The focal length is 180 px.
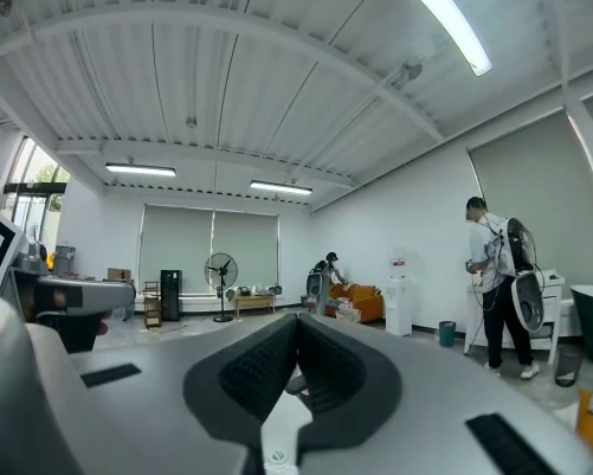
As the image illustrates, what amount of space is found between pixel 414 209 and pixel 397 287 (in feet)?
4.00

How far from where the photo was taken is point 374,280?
3066 mm

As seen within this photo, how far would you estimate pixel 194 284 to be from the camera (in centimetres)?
366.8

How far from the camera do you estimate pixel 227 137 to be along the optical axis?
2118 millimetres

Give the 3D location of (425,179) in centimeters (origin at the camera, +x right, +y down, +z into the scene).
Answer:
(193.1, -85.7, 223.1)

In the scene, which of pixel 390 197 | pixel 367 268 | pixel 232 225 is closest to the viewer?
pixel 390 197

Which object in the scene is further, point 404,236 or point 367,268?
point 367,268

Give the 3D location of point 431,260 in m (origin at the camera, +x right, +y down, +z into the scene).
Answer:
(1.906, 0.338, 2.154)

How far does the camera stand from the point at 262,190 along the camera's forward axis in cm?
397.9

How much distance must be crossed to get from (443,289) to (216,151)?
12.268ft

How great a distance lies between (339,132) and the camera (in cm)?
208.1

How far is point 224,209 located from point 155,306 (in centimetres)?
259.7

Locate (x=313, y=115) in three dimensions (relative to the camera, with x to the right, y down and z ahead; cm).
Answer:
(18.4, -141.4, 181.0)

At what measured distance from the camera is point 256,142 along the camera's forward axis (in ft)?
7.48

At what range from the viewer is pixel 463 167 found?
5.632 ft

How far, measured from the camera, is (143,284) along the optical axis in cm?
322.4

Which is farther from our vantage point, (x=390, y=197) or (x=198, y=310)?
(x=198, y=310)

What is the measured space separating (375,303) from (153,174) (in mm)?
4734

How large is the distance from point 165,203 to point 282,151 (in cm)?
311.9

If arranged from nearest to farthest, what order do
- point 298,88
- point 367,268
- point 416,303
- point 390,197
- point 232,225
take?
point 298,88
point 416,303
point 390,197
point 367,268
point 232,225

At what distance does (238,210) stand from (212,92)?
308.0 centimetres

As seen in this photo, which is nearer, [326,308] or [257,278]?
[326,308]

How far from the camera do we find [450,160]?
186.6cm
